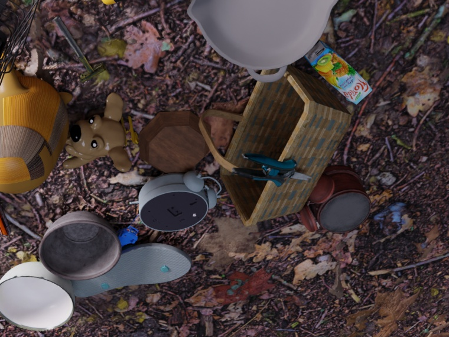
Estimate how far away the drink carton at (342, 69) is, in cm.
88.7
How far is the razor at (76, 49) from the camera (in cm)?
80.9
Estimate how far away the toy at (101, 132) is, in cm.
86.9
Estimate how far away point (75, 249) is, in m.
0.957
